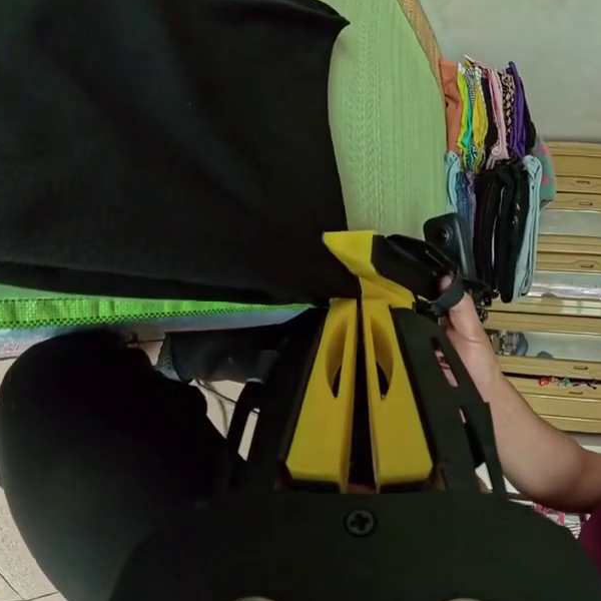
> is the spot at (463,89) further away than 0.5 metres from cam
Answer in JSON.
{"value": true}
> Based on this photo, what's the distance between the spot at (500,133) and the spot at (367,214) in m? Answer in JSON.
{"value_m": 1.209}
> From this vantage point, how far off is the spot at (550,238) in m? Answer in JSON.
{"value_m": 1.821}
